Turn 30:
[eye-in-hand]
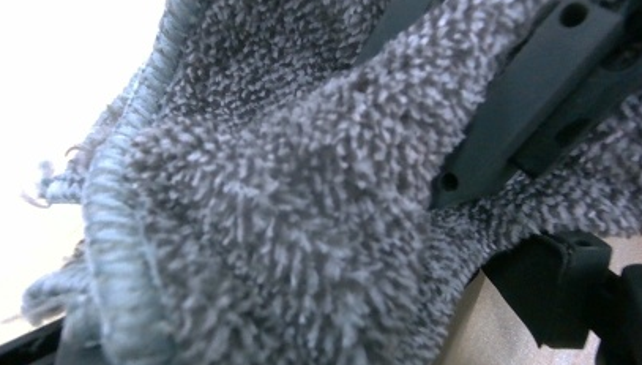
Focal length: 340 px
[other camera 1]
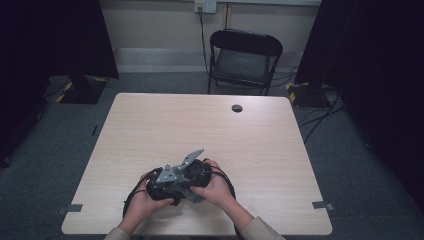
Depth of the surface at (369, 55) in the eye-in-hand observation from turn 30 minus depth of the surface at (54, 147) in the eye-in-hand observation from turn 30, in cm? -6.5 cm.
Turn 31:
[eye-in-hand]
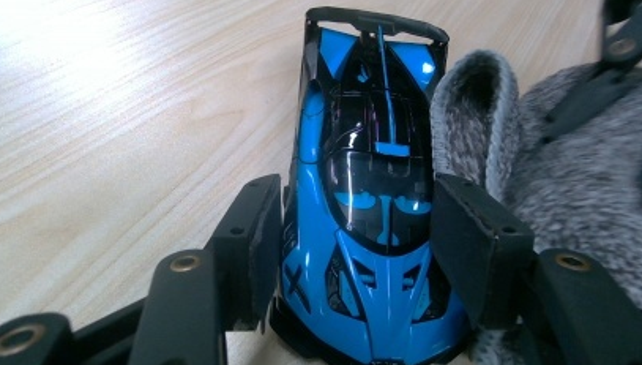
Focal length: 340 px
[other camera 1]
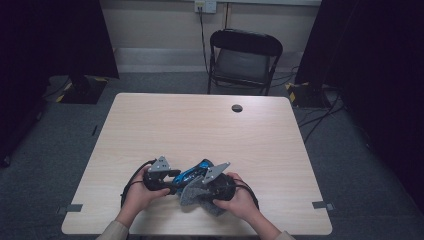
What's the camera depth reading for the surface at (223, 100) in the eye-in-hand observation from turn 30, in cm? 7.0 cm.
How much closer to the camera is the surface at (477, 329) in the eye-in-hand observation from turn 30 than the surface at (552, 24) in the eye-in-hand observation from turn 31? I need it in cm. 15.8 cm.
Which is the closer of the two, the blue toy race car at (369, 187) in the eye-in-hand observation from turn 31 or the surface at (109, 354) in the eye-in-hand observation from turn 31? The surface at (109, 354) in the eye-in-hand observation from turn 31.
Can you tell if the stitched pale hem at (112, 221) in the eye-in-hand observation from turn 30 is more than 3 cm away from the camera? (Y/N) Y.
